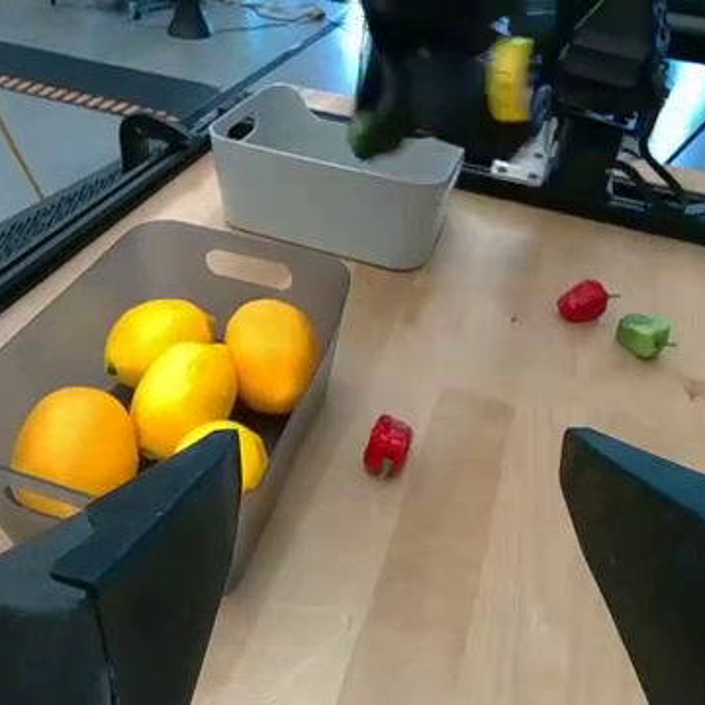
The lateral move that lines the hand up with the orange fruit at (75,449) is 13 centimeters to the left.
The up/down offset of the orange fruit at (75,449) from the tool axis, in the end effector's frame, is 8 centimeters down.
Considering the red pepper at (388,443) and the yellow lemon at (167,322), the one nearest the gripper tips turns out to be the red pepper.
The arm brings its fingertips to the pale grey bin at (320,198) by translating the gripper 3 centimeters to the left, 1 centimeter up and 40 centimeters forward.
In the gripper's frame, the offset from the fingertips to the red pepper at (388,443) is 1 centimeter to the right, 11 centimeters down and 21 centimeters forward.
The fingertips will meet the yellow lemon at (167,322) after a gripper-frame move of 11 centimeters to the left, 5 centimeters down and 25 centimeters forward.
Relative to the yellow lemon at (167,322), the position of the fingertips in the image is lower.
